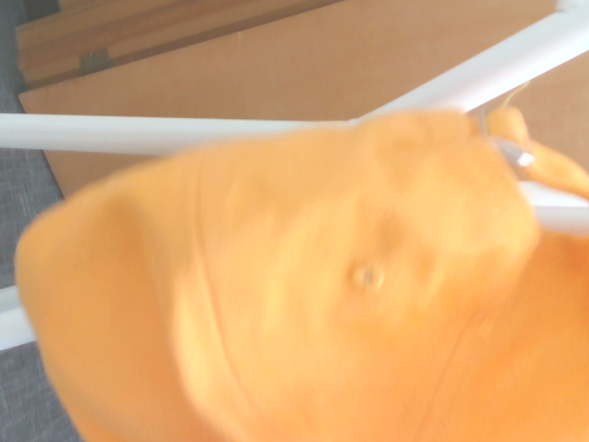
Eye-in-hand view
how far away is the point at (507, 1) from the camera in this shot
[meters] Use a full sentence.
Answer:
The depth of the point at (507, 1) is 1.348 meters.
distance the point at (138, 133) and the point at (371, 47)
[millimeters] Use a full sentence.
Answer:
The 3D distance between the point at (138, 133) and the point at (371, 47) comes to 1141 millimeters.
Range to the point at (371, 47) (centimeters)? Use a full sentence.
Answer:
The range from the camera to the point at (371, 47) is 143.4 centimeters.
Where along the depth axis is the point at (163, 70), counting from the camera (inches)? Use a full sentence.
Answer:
Along the camera's viewing axis, the point at (163, 70) is 61.4 inches out.
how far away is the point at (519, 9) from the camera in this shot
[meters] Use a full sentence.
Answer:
Along the camera's viewing axis, the point at (519, 9) is 1.343 meters out.
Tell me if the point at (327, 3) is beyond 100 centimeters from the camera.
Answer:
yes
